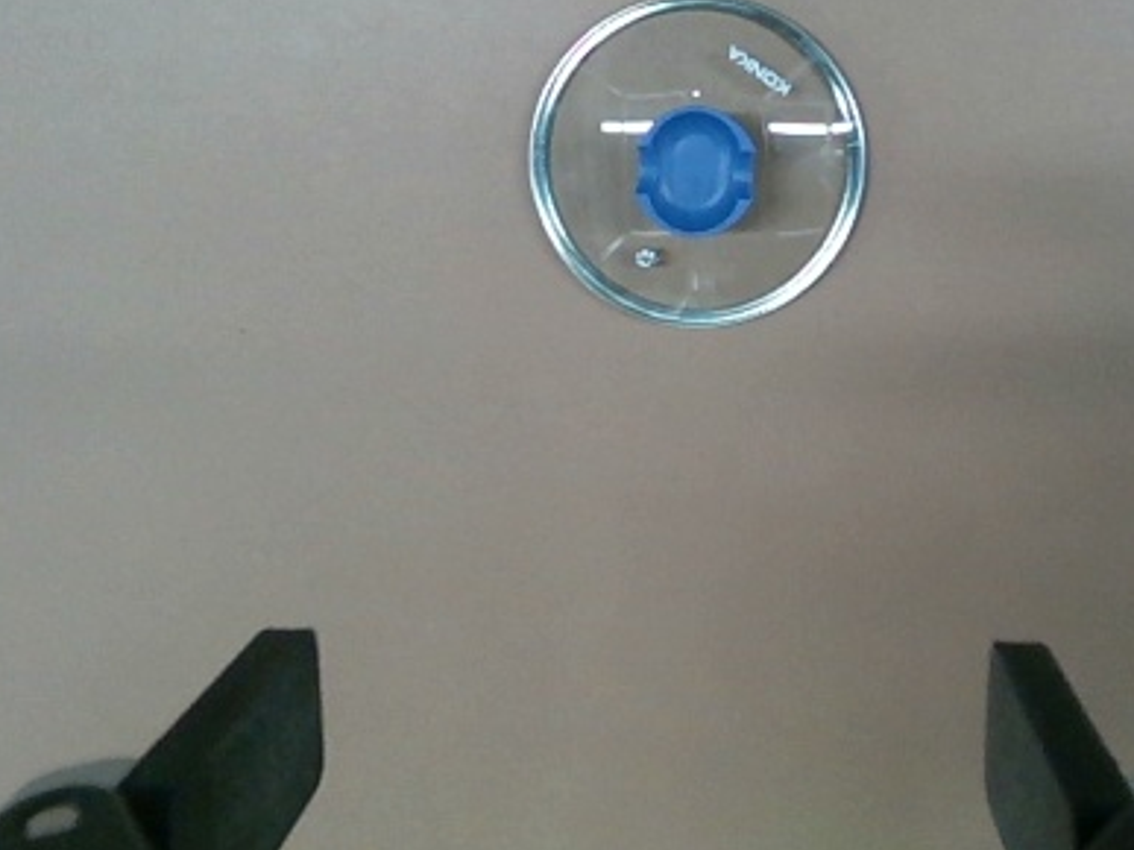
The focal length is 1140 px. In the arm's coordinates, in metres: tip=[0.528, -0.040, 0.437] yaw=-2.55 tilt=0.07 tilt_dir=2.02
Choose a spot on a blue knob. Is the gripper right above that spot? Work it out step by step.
Blue knob: pixel (695, 189)
Where the gripper would land: (716, 260)
Error right in the image ≈ -0.008 m
Error up in the image ≈ 0.042 m
Image right, in the arm's axes = (cos(yaw), sin(yaw)) = (cos(-2.55), sin(-2.55)) = (-0.830, -0.558)
Image up, in the arm's axes = (-sin(yaw), cos(yaw)) = (0.558, -0.830)
Move = error right × image right + error up × image up = -0.008 × (-0.830, -0.558) + 0.042 × (0.558, -0.830) = (0.030, -0.030) m
New position = tip + move = (0.528, -0.040) + (0.030, -0.030) = (0.558, -0.070) m
Distance to move = √(0.030² + (-0.030)²) = 0.042 m
Lined up (within 0.02 m)? 0.042 ≥ 0.02, so no
